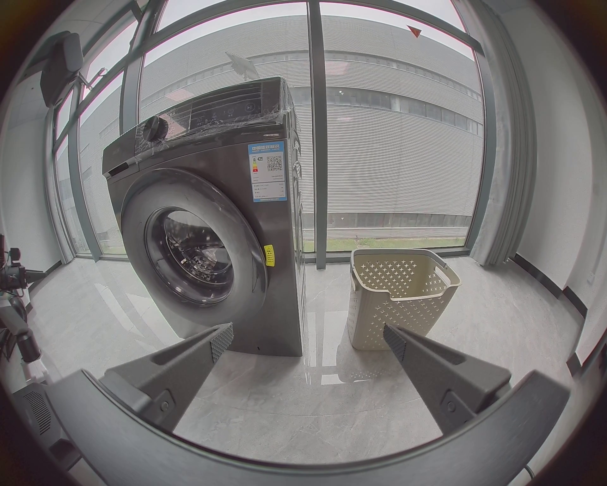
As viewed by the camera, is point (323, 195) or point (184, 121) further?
point (323, 195)

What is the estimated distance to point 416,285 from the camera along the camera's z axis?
0.66 m

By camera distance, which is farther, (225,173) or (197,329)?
(197,329)

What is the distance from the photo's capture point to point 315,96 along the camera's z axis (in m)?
0.68

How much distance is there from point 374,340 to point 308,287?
19.99 inches

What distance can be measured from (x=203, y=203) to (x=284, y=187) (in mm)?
182

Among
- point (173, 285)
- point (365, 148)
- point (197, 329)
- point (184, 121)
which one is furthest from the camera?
point (365, 148)

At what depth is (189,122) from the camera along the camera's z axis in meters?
0.23

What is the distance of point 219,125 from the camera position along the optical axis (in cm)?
23.8

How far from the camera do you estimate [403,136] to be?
0.82 metres

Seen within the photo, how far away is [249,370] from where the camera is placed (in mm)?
515

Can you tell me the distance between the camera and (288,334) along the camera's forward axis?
19.31 inches

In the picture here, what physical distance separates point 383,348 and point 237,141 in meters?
0.82

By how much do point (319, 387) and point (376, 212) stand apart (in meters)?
1.03

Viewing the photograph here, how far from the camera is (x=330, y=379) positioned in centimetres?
48.6

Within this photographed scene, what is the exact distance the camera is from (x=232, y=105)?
22.6 cm

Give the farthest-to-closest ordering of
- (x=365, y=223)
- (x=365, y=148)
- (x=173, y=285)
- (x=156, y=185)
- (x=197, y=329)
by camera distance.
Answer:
(x=365, y=223), (x=365, y=148), (x=197, y=329), (x=173, y=285), (x=156, y=185)

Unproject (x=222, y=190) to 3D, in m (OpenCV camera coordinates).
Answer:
(-0.164, -0.104, 0.303)

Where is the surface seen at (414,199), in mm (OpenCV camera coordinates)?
(784, -307, 1012)

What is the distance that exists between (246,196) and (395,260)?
63.4 cm

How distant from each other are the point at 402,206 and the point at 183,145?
1.23 metres

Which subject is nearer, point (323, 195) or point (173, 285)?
point (173, 285)

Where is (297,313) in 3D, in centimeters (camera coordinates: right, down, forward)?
(-1.7, 20.0, 44.4)
